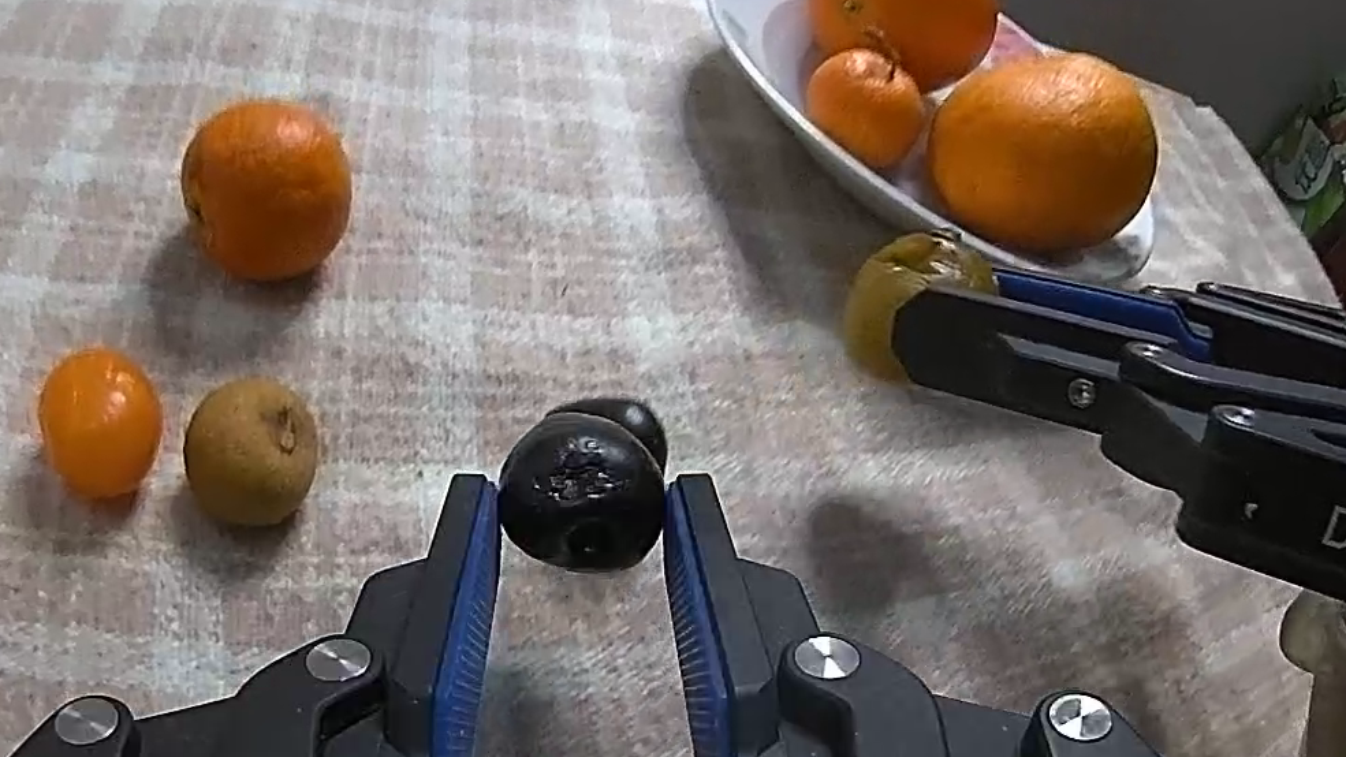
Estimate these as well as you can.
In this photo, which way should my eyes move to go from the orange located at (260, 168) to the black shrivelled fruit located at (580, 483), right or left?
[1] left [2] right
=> [2] right
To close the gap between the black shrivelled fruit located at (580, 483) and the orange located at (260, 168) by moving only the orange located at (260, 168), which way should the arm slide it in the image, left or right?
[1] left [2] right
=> [2] right
